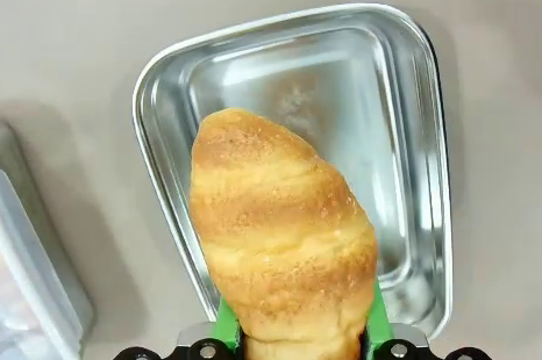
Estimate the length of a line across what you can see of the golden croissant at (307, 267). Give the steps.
Real span ≈ 4.5 cm
Endpoints: (216, 285), (377, 254)
Span in pixels = √((377 - 216)² + (285 - 254)²) = 164 px
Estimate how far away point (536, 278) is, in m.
0.273
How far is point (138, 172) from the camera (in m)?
0.236
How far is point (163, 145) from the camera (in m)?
0.185
